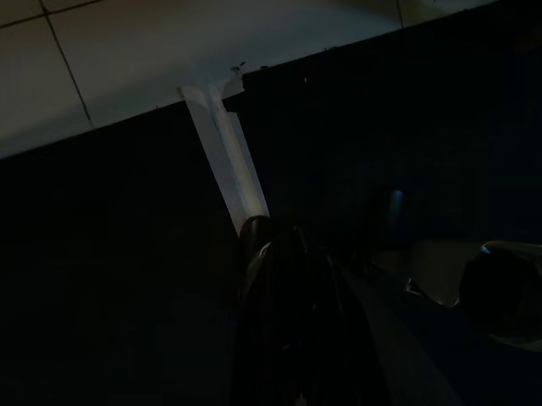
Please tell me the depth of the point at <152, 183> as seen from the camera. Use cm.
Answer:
63.7 centimeters
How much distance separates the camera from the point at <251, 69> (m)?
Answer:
0.634 meters
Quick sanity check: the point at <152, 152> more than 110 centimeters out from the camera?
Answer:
no
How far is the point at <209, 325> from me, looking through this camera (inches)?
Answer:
27.7 inches
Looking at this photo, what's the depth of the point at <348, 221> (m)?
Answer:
0.706 meters
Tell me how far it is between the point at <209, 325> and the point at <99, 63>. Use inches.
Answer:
21.2 inches
